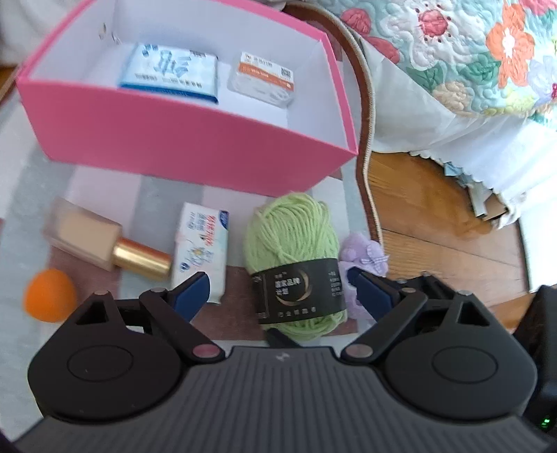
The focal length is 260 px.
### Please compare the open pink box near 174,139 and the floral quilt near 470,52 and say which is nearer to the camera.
the open pink box

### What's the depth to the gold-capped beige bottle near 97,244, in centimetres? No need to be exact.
15 cm

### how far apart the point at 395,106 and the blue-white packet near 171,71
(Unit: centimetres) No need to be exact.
32 cm

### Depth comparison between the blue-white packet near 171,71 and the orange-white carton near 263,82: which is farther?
the orange-white carton

